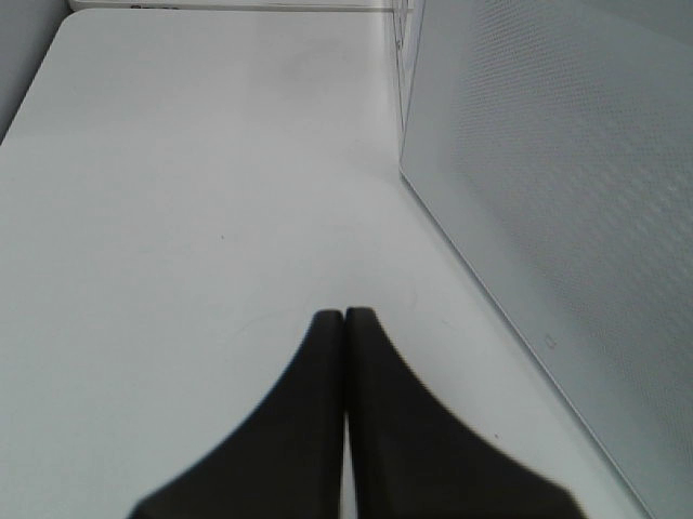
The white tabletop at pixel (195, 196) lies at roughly 42 centimeters from the camera.
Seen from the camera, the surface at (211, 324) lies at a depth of 35 centimeters.
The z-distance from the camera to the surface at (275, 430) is 7 centimeters.
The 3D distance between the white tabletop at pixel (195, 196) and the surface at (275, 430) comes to 37 centimeters.
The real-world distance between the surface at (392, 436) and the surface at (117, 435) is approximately 29 centimeters.
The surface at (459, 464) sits 6 centimeters from the camera.
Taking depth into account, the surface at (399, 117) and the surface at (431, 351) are 22 centimeters apart.
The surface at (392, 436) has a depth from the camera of 7 centimeters.
